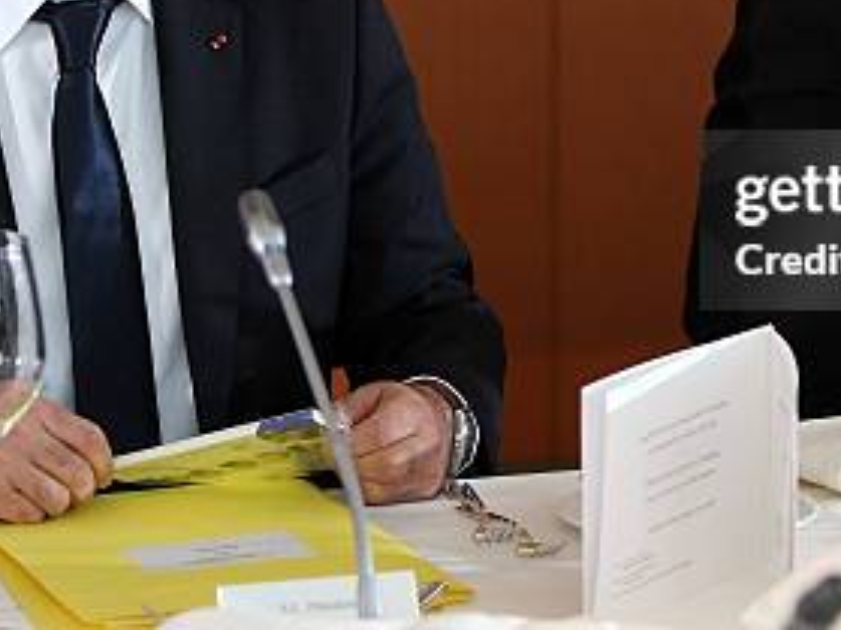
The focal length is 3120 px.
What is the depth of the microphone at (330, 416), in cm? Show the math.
Opposite edges: (254, 189), (379, 612)
True size across the view ≈ 26.7 cm
Apparent size = √((379 - 254)² + (612 - 189)²) = 441 px
Distance from the camera = focal length · true size / apparent size = 3120 · 26.7 / 441 = 188.9 cm
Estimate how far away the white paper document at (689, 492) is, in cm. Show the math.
Opposite edges: (698, 345), (696, 620)
True size across the view ≈ 18.4 cm
Apparent size = √((698 - 696)² + (620 - 345)²) = 275 px
Distance from the camera = focal length · true size / apparent size = 3120 · 18.4 / 275 = 208.8 cm
